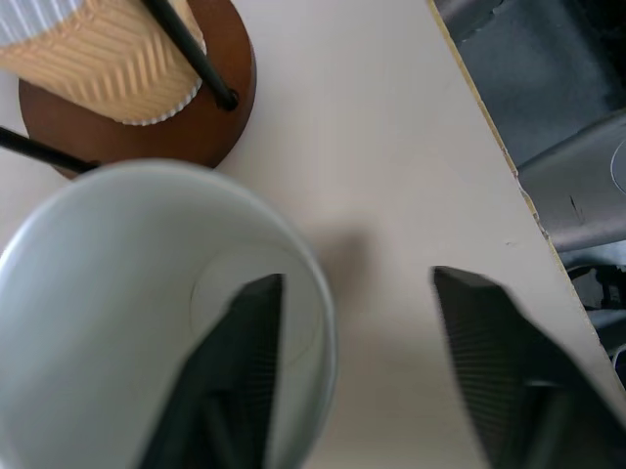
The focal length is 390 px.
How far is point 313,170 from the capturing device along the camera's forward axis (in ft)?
0.500

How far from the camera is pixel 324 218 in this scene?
0.149m

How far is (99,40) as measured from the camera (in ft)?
0.322

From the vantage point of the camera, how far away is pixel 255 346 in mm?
73

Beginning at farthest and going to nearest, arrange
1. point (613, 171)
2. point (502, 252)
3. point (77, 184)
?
1. point (613, 171)
2. point (502, 252)
3. point (77, 184)

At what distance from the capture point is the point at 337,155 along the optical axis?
5.96 inches

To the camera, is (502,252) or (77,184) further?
(502,252)

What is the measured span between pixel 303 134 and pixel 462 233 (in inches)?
2.84

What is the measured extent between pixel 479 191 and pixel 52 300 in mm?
137

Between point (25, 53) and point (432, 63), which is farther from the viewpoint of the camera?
point (432, 63)

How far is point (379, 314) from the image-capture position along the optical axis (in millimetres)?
136

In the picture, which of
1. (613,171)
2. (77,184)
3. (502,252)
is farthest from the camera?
(613,171)

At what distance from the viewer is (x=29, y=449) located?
7.5cm

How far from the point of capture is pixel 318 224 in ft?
0.489

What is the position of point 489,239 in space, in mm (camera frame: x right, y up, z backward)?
(64, -1, -141)

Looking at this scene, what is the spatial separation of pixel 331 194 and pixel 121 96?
7.8 cm

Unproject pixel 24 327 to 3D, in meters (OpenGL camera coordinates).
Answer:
(-0.061, -0.020, -0.081)

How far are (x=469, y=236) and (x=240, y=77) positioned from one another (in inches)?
4.24

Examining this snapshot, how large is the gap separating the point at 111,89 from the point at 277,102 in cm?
6.4

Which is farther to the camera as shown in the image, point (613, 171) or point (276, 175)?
point (613, 171)

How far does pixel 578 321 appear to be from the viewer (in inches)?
5.37

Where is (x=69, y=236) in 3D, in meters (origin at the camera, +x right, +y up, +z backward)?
(-0.055, 0.000, -0.087)

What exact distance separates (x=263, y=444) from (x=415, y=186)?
0.105m
